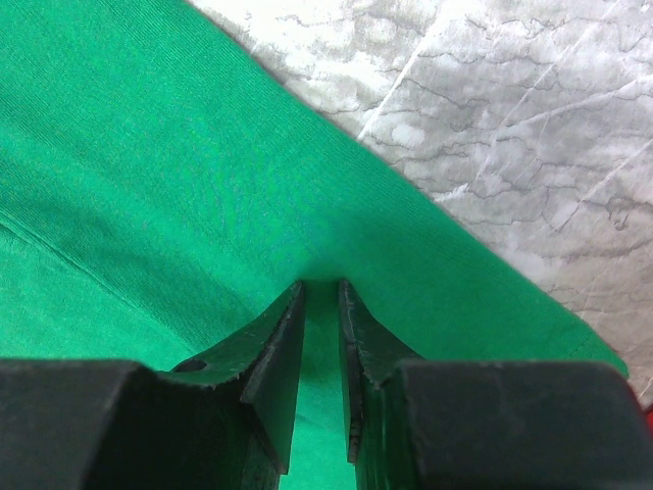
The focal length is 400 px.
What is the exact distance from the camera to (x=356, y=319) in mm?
107

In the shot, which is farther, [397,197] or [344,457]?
[344,457]

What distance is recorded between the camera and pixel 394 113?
12.3 cm

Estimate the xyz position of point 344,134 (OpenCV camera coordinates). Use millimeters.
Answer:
(3, -34, 126)

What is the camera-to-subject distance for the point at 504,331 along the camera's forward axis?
15.7 cm

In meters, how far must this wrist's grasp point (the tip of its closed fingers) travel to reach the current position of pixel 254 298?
0.026

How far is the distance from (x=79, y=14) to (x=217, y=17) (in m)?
0.039

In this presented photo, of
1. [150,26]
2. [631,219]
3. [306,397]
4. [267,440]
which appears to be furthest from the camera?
[306,397]

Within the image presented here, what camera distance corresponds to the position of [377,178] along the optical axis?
0.432ft

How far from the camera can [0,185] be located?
0.435 feet

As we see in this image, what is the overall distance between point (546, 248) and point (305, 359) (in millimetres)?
100

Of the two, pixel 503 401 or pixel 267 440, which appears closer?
pixel 503 401

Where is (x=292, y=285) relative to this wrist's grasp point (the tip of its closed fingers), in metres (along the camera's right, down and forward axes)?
(-0.010, -0.003, -0.007)

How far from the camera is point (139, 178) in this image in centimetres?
13.3

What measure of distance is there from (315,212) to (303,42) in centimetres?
5.3

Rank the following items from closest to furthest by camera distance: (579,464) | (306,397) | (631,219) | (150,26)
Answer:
(579,464), (150,26), (631,219), (306,397)

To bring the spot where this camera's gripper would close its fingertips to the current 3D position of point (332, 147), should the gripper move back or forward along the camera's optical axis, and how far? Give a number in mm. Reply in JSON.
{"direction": "back", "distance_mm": 22}

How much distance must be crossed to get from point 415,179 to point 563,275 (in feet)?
0.223

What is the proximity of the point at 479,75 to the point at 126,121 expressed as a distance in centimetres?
10.9

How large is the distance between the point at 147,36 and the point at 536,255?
14.5 centimetres

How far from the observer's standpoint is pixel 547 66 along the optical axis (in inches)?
4.58

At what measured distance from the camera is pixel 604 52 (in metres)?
0.114

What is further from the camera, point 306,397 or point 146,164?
point 306,397

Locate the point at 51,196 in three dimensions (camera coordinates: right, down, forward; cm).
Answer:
(-9.7, -1.6, 13.6)

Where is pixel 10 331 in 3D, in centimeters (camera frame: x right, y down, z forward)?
(-13.0, 3.5, 15.9)

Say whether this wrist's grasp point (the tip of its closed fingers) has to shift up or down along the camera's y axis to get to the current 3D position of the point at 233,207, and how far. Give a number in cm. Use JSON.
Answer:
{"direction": "up", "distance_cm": 3.0}

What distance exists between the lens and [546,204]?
0.135m
